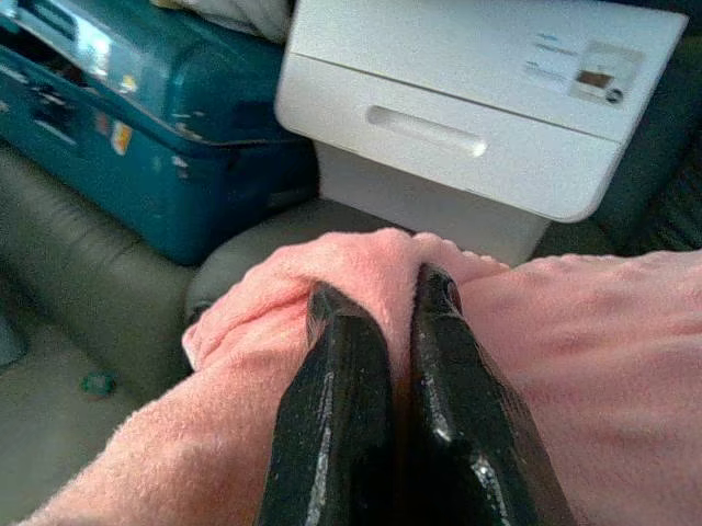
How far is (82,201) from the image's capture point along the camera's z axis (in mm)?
692

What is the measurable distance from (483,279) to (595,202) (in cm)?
35.4

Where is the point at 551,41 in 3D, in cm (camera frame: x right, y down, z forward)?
(17.1, -19.4, 38.9)

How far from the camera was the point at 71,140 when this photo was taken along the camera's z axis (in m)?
0.618

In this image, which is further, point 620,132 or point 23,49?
point 23,49

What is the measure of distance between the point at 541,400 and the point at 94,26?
617 mm

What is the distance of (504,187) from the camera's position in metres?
0.441

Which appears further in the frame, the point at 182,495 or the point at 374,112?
the point at 374,112

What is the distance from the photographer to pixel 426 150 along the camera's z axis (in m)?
0.460

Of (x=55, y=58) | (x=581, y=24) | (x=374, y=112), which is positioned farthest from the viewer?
(x=55, y=58)

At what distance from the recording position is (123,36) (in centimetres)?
49.5

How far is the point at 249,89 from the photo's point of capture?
50.9cm

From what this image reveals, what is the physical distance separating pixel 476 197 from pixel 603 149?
14.4cm

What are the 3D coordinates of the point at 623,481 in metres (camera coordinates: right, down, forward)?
(0.044, 0.036, 0.074)

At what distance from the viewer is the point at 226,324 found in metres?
0.130

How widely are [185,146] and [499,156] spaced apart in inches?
13.03

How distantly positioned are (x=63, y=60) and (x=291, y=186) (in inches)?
12.88

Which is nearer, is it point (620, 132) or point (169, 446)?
point (169, 446)

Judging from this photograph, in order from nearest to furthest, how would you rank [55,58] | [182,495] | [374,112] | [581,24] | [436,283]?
1. [182,495]
2. [436,283]
3. [581,24]
4. [374,112]
5. [55,58]

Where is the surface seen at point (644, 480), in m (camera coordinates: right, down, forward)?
(0.048, 0.036, 0.074)

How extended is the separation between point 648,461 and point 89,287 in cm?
72.7

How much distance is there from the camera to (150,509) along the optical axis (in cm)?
6.2

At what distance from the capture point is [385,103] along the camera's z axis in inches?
18.16
